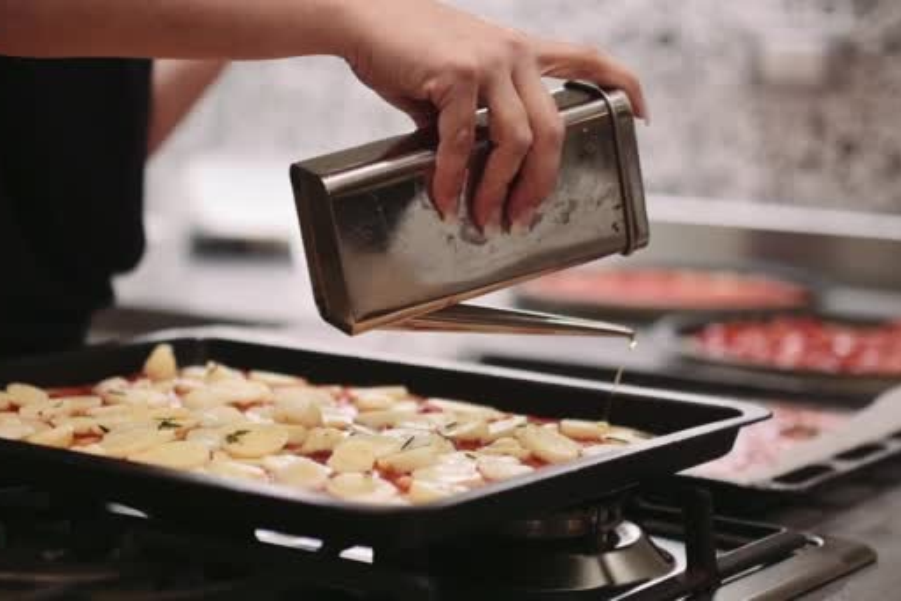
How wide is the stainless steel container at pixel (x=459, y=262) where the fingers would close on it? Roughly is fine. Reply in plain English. I'd estimate 0.09 m.
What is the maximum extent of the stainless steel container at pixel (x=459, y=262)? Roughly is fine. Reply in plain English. My estimate is 0.16 m.
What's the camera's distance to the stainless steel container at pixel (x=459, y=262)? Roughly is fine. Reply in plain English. About 1.11 m from the camera.
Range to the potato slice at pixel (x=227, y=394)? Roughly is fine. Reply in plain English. Roughly 1.24 m from the viewpoint.
